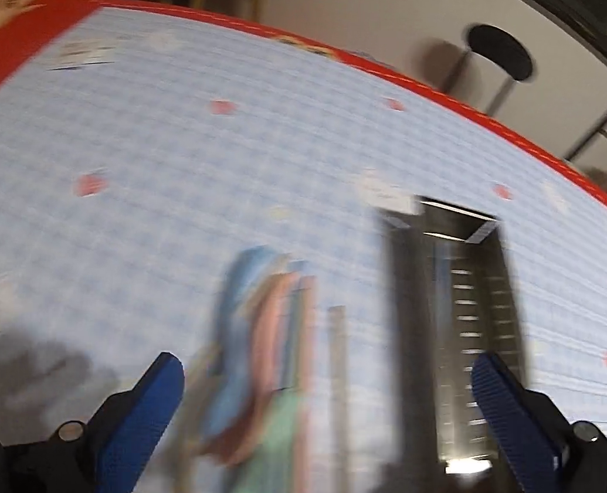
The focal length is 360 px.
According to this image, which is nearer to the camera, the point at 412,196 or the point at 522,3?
the point at 412,196

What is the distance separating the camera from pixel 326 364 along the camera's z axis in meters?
0.252

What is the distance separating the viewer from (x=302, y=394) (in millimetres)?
231

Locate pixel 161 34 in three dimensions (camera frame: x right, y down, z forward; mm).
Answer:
(-204, -297, 417)

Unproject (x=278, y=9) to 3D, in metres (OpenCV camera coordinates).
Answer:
(-0.102, -0.828, 1.064)

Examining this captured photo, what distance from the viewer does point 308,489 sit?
20.1cm

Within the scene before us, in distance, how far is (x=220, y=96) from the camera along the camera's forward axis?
37.2cm

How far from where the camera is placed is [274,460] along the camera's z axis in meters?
0.207

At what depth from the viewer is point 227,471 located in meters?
0.197

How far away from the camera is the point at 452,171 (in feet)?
1.342

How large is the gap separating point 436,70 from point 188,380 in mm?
1296

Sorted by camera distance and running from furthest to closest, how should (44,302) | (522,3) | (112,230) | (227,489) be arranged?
(522,3) > (112,230) > (44,302) > (227,489)

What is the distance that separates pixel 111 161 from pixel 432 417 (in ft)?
1.121

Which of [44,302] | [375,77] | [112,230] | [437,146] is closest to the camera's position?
[44,302]

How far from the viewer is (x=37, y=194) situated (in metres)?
0.257

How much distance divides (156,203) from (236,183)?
7.3 centimetres

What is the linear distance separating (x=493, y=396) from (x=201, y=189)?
0.275 metres

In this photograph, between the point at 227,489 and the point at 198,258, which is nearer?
the point at 227,489

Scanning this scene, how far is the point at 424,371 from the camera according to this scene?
0.257 m

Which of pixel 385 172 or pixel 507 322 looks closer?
pixel 507 322

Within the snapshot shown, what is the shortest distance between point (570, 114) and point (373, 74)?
3.803 feet

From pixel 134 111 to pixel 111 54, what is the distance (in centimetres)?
14.0

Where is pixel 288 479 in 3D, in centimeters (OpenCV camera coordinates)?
(-1.2, 15.3, 20.2)
